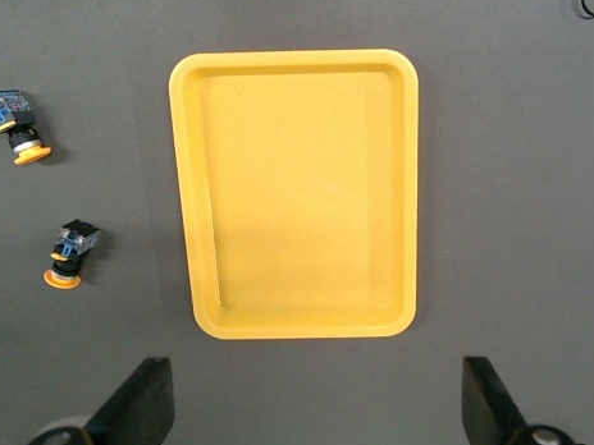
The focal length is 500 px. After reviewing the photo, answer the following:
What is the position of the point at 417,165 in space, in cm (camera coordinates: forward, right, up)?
(56.0, 14.0, 6.6)

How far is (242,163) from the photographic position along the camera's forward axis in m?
0.579

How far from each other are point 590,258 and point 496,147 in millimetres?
184

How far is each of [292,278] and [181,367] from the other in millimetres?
197

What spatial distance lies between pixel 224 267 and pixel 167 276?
2.94 inches

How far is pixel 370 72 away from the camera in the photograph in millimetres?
533

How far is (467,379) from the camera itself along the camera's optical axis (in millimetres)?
138

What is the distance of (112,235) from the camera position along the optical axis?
0.625m

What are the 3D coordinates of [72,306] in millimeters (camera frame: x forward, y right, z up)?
(658, -284, -106)

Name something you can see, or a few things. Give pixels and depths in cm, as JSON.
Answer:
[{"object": "yellow tray", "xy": [300, 192], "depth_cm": 58.2}, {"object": "yellow buttons", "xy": [14, 129], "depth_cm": 56.8}]

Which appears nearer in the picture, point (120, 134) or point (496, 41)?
point (496, 41)

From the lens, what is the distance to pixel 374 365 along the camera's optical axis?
0.639m

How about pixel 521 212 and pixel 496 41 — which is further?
pixel 521 212

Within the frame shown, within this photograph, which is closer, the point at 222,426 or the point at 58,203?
the point at 58,203

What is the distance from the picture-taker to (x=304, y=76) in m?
0.544

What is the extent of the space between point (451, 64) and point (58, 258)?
1.639 ft

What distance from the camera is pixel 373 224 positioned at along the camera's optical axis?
1.916 feet

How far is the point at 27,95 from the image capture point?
586mm
